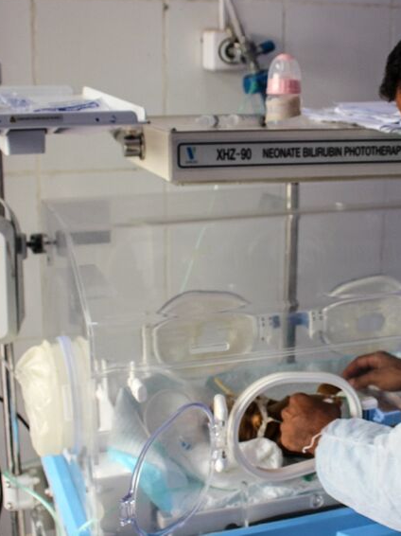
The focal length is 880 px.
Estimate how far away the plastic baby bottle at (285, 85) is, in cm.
159.3
